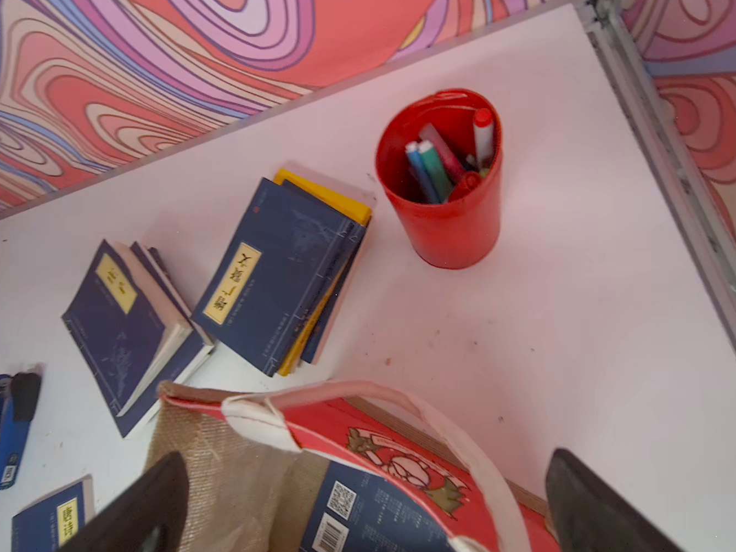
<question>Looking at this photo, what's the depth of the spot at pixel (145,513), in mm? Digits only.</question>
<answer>76</answer>
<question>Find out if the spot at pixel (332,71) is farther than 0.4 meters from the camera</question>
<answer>yes</answer>
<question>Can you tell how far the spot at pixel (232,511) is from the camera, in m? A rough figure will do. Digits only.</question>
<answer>0.29</answer>
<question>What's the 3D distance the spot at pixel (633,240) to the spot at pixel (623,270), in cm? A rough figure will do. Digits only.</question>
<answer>3</answer>
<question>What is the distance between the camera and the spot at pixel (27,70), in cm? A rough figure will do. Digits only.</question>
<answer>51</answer>
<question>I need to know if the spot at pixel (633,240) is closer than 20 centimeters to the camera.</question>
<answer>no</answer>
